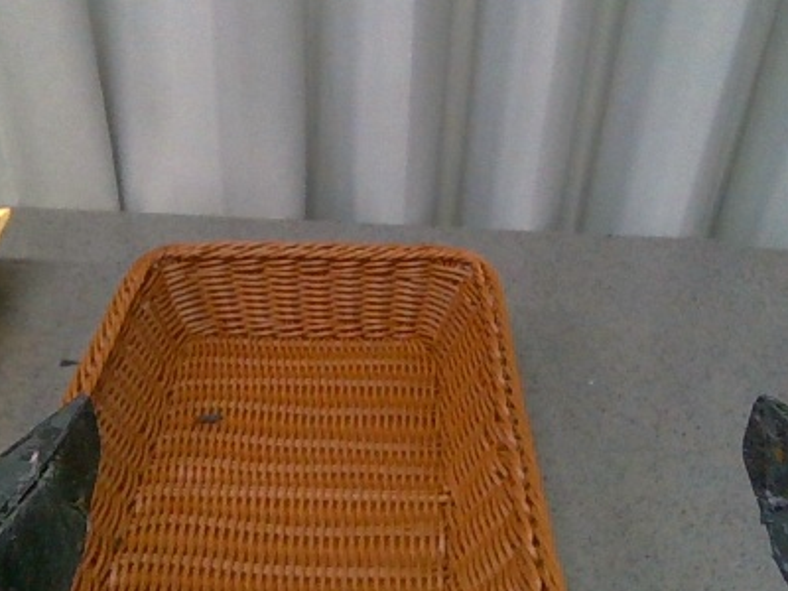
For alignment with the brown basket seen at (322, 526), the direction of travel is left.
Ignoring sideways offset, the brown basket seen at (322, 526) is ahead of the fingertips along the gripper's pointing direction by 20.6 cm.
